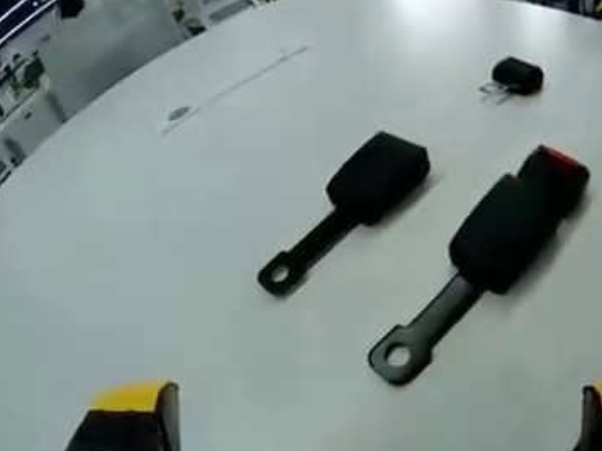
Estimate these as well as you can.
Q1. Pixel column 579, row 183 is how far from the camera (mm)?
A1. 199 mm

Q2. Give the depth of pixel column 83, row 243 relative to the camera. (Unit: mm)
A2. 371 mm

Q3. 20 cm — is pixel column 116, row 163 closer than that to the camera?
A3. nope

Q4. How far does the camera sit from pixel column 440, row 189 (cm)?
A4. 26.7 cm

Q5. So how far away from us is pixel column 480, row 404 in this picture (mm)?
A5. 159 mm

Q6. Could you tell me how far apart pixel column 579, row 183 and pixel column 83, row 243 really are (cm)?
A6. 49.1 cm

